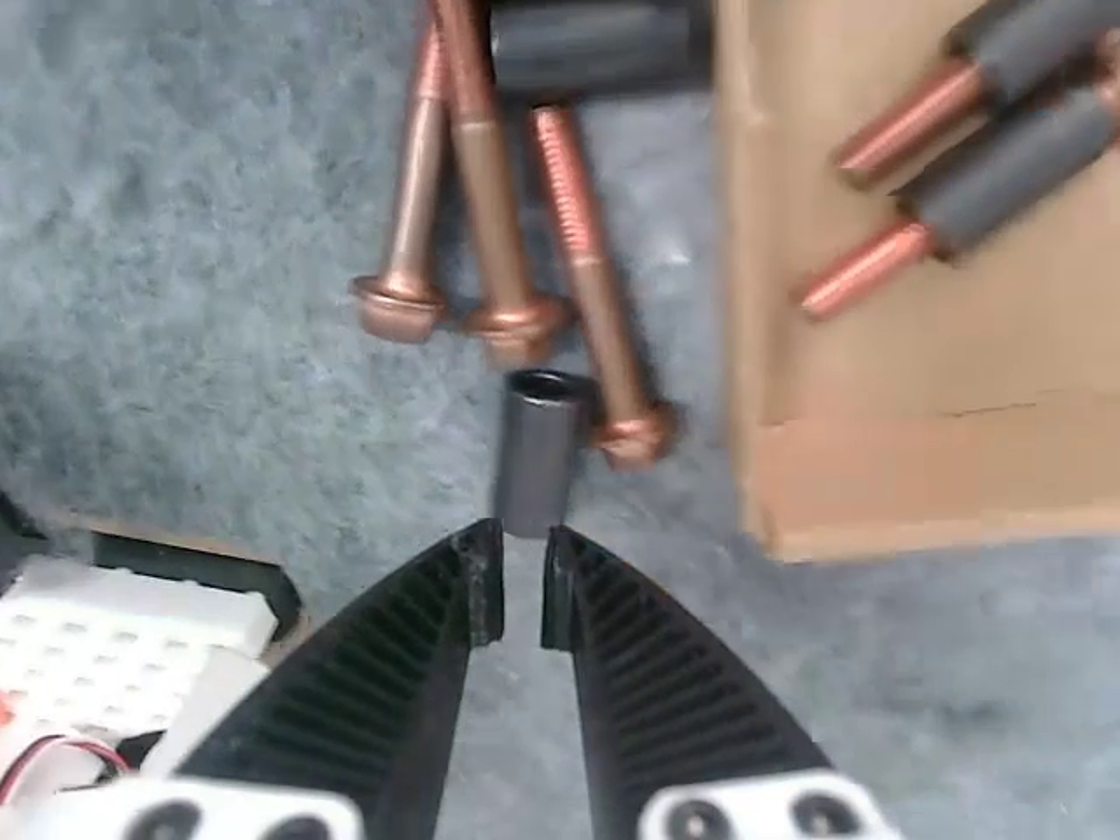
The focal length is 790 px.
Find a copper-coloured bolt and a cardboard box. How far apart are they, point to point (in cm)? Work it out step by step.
Copper-coloured bolt: pixel (636, 436), depth ~ 18.2 cm
Cardboard box: pixel (942, 415), depth ~ 18.8 cm
Gap in the image plane ~ 7.3 cm
Depth gap = 18.8 - 18.2 = 0.6 cm
Total distance = sqrt(gap in the image plane**2 + depth gap**2) = sqrt(7.3**2 + 0.6**2) = 7.3 cm
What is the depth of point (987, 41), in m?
0.146
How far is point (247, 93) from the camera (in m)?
0.164
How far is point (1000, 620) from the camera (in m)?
0.210
